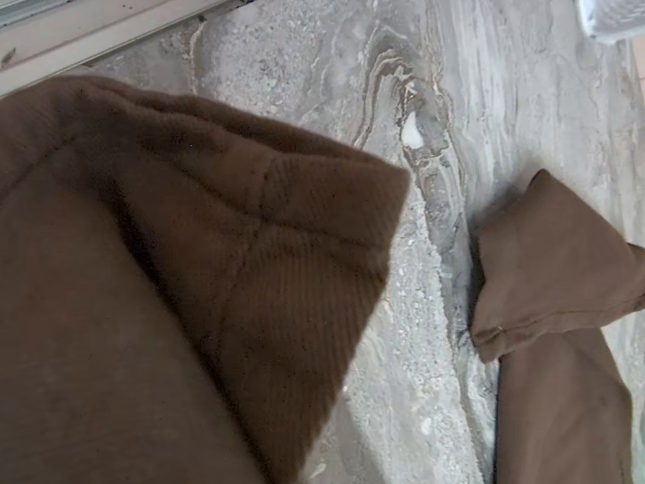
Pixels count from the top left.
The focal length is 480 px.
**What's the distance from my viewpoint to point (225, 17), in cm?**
23.6

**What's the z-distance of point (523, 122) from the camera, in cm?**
38.3

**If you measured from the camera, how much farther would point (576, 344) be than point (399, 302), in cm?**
10.5

